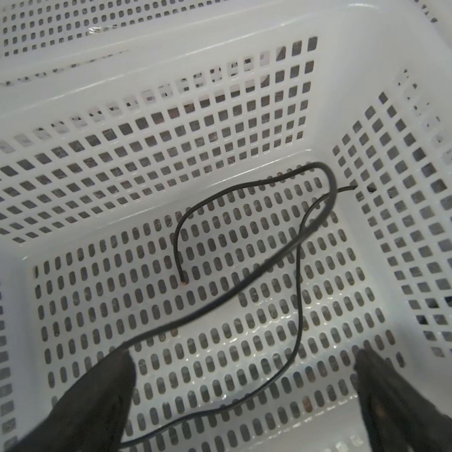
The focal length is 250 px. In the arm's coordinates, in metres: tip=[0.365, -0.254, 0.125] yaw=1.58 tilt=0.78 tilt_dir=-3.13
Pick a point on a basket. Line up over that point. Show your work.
Basket: at (34, 192)
Going straight down, the gripper lands at: (236, 340)
Error right in the image ~ -0.134 m
Error up in the image ~ 0.090 m
Image right, in the arm's axes = (cos(yaw), sin(yaw)) = (cos(1.58), sin(1.58)) = (-0.009, 1.000)
Image up, in the arm's axes = (-sin(yaw), cos(yaw)) = (-1.000, -0.009)
Move = error right * image right + error up * image up = -0.134 * (-0.009, 1.000) + 0.090 * (-1.000, -0.009) = (-0.089, -0.135) m
Goal = tip + move = (0.365, -0.254) + (-0.089, -0.135) = (0.276, -0.389) m
Length of the move = sqrt((-0.089)**2 + (-0.135)**2) = 0.162 m
Lined up to begin with (within 0.02 m)? 0.162 >= 0.02, so no
